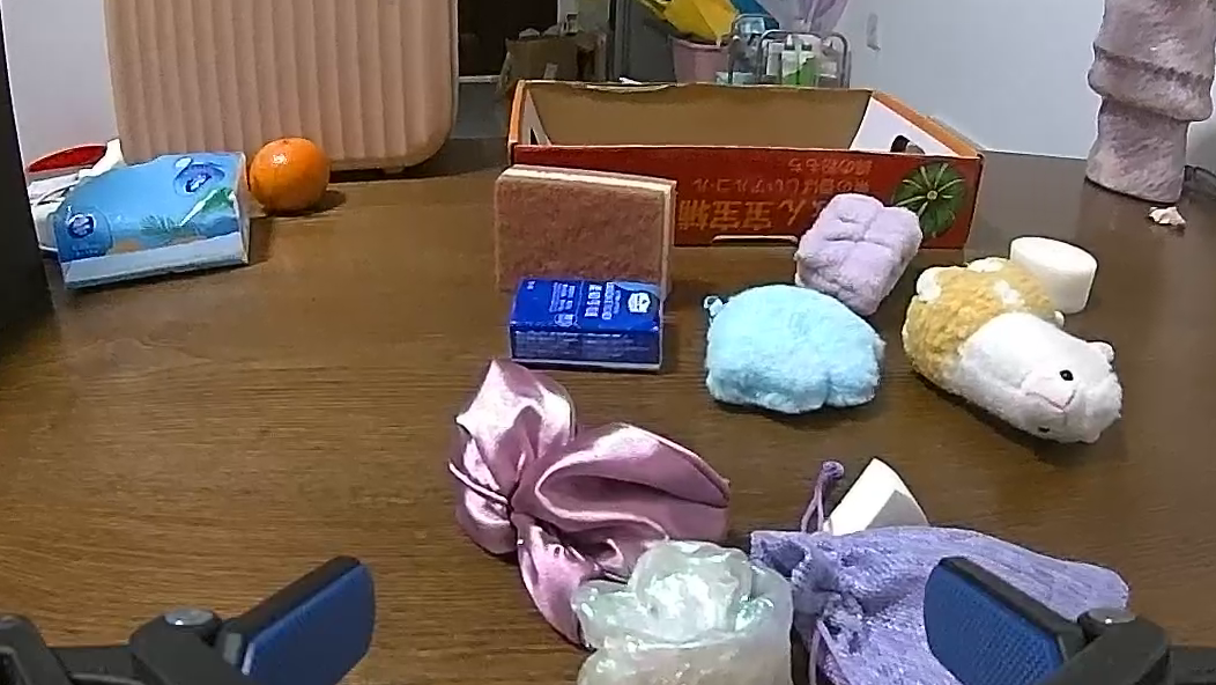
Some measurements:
Prompt: To push the plush hamster aside, should the gripper travel along the left or right part of the frame?
Response: Right.

Prompt: If someone accidentally deleted half the image and the pink case near x=282, y=31 survived, which half went, left or right?
Response: Right.

Prompt: Seen from the camera, which direction should I sweep my arm to get from the sponge over to the tissue pack: left or right?
Response: Left.

Prompt: If this photo were mirrored left to right, would the flower vase end up on the right half?
Response: No.

Prompt: From the camera's view, a person staring at the pink satin scrunchie hears 'look at the flower vase'. Which way do they turn, left or right?
Response: Right.

Prompt: To make the tissue pack bump the lilac towel roll by a sideways shove, should the shove go leftward or rightward, as the camera sees it?
Response: Rightward.

